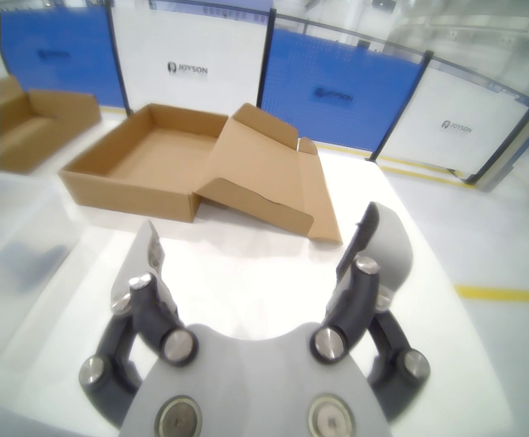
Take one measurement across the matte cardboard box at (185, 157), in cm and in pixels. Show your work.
Actual size ≈ 48.9 cm
Endpoints: (94, 145), (324, 177)
Size in the image = √((324 − 94)² + (177 − 145)²) = 232 px
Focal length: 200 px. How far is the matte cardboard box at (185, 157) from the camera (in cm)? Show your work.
Depth = focal length × actual size / size in the image = 200 × 48.9 / 232 = 42.2 cm
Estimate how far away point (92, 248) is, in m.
0.279
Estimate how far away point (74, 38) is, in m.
1.798
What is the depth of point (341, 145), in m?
2.466
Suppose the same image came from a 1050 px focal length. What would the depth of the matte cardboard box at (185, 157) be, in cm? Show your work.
Depth = focal length × actual size / size in the image = 1050 × 48.9 / 232 = 221.3 cm
